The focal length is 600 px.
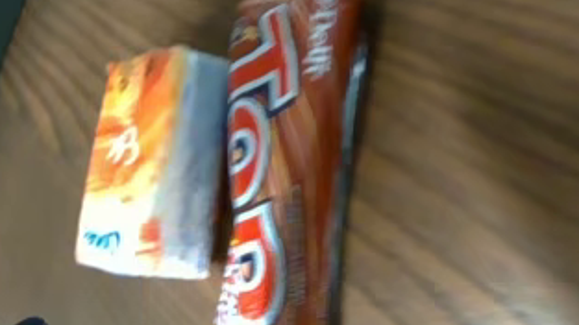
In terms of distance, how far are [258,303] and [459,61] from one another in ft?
0.263

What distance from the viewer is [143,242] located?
0.597ft

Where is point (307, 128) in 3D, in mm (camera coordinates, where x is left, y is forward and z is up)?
(-5, 158, 9)

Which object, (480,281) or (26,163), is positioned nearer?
(480,281)

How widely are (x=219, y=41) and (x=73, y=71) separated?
0.112 m

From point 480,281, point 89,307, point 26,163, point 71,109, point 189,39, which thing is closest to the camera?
point 480,281

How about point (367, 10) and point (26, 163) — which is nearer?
point (367, 10)

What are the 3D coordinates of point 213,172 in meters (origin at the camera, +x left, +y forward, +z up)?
(0.025, 0.197, -0.003)

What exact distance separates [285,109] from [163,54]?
0.174 feet

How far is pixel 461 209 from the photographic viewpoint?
0.475 feet

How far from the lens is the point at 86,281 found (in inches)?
10.27

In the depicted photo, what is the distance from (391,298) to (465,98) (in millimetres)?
54

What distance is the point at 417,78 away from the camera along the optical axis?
0.520ft

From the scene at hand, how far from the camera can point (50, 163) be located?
11.84 inches

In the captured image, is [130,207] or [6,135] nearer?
[130,207]

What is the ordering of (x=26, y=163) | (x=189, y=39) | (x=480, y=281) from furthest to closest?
1. (x=26, y=163)
2. (x=189, y=39)
3. (x=480, y=281)

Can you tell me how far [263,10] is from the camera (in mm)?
180

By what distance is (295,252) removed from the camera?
0.156 metres

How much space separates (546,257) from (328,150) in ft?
0.199

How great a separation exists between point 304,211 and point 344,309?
0.031 metres

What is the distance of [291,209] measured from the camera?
6.16 inches

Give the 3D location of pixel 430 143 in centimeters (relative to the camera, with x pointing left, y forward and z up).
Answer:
(-3.6, 15.3, 0.5)

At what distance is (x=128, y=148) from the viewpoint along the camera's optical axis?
7.49 inches
